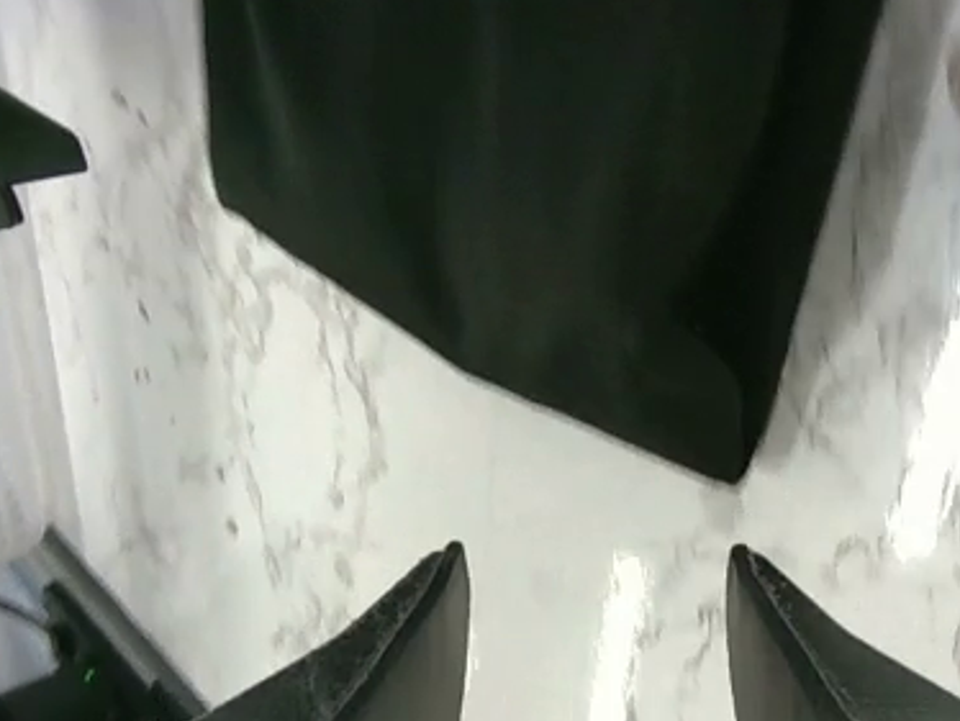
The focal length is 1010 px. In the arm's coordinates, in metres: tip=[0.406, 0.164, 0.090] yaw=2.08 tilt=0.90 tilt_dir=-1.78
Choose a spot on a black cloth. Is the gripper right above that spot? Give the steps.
Black cloth: pixel (537, 67)
Where the gripper would land: (869, 444)
Error right in the image ~ -0.076 m
Error up in the image ~ 0.073 m
Image right, in the arm's axes = (cos(yaw), sin(yaw)) = (cos(2.08), sin(2.08)) = (-0.487, 0.873)
Image up, in the arm's axes = (-sin(yaw), cos(yaw)) = (-0.873, -0.487)
Move = error right * image right + error up * image up = -0.076 * (-0.487, 0.873) + 0.073 * (-0.873, -0.487) = (-0.027, -0.102) m
Goal = tip + move = (0.406, 0.164) + (-0.027, -0.102) = (0.379, 0.062) m
Distance to move = sqrt((-0.027)**2 + (-0.102)**2) = 0.106 m
Lined up (within 0.02 m)? 0.106 >= 0.02, so no
